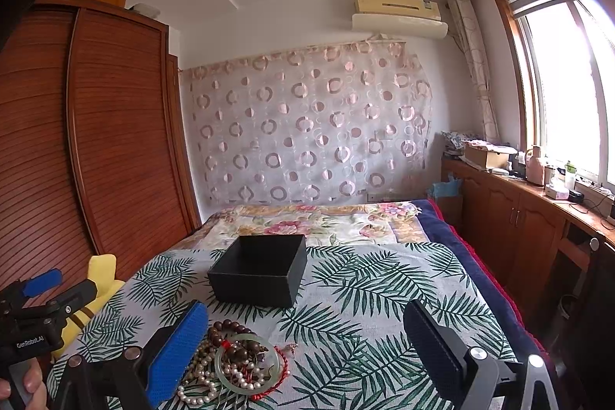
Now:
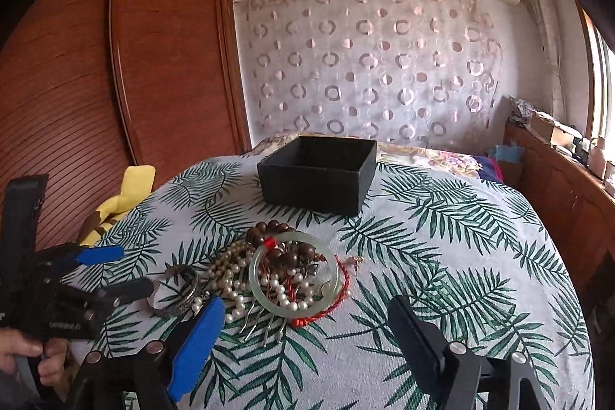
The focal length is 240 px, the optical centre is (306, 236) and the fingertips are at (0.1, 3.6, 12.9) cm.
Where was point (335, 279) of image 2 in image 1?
[277, 364]
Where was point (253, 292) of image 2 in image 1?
[220, 379]
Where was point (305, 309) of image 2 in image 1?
[259, 387]
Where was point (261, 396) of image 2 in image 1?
out of view
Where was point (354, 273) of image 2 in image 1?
[292, 356]
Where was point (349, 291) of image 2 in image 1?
[288, 371]
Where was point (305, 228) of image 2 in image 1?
[252, 323]
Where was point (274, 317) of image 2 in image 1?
[238, 395]
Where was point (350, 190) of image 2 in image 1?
[282, 290]
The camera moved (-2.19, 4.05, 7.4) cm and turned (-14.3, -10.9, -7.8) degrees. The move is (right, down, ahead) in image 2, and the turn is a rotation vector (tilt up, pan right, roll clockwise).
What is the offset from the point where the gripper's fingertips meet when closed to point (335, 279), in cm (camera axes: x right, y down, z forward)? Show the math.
In image 1: (277, 364)
Lens distortion: too large to triangulate
Depth by eye ~ 18.4 cm
Right of the camera = (x - centre x) * depth / focal length = (335 - 306) * 18.4 / 240 = 2.2 cm
Down from the camera = (y - centre y) * depth / focal length = (279 - 236) * 18.4 / 240 = 3.3 cm
From the fingertips = (right, down, depth) - fingertips = (2.2, 3.3, 18.4) - (0.1, 3.6, 12.9) = (2.1, -0.3, 5.5) cm
If I closed now, would that point be between the fingertips? no
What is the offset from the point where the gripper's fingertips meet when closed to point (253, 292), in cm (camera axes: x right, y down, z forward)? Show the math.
In image 1: (220, 379)
Lens distortion: too large to triangulate
Depth by eye ~ 17.6 cm
Right of the camera ~ -4.1 cm
Down from the camera ~ 4.3 cm
From the fingertips = (right, down, depth) - fingertips = (-4.1, 4.3, 17.6) - (0.1, 3.6, 12.9) = (-4.2, 0.7, 4.7) cm
If I closed now, would that point be between the fingertips? no
